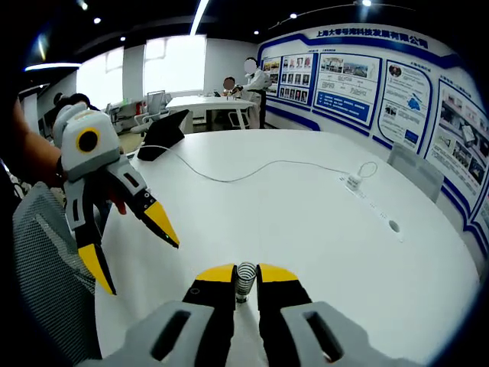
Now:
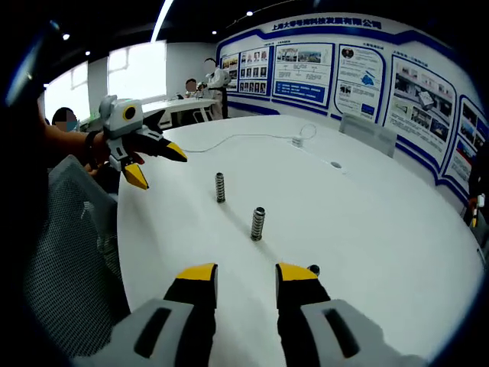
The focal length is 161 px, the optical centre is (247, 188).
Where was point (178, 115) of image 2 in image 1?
[213, 113]
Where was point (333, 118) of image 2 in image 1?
[375, 140]
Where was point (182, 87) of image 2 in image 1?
[220, 84]
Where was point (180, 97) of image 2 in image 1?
[217, 94]
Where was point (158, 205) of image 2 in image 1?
[147, 279]
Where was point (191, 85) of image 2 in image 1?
[229, 83]
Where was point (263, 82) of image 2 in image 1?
[305, 90]
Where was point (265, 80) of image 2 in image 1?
[307, 89]
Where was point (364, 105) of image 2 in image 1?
[408, 132]
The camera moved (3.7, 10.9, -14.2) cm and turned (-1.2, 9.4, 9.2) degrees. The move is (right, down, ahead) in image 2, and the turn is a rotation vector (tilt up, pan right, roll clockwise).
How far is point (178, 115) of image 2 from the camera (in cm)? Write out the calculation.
In image 1: (213, 113)
Lens distortion: too large to triangulate
Depth by eye ≈ 256.0 cm
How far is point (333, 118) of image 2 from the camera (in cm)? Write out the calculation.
In image 1: (375, 140)
Lens distortion: too large to triangulate
Depth by eye ≈ 191.8 cm
